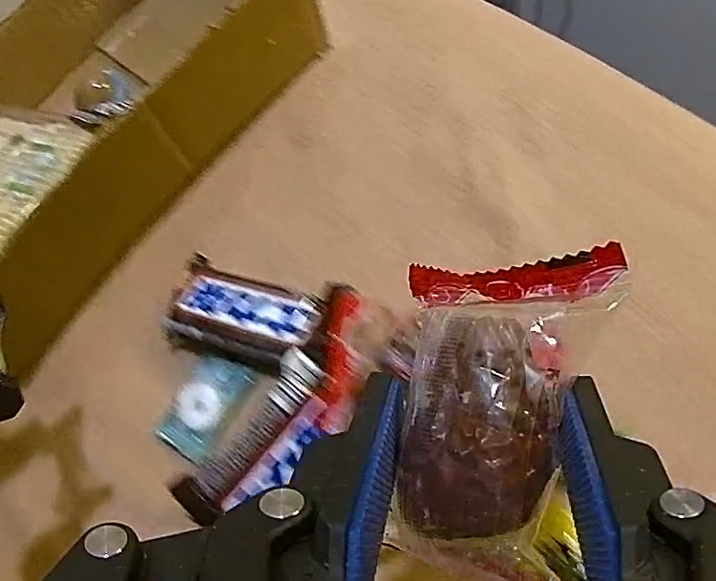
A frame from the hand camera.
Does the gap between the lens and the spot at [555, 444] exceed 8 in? no
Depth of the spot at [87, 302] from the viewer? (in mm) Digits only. 262
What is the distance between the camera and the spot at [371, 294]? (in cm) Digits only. 23.0
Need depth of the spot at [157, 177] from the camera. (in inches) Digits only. 10.1
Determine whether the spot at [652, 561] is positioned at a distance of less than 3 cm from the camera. no
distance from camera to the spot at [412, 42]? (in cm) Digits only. 27.8
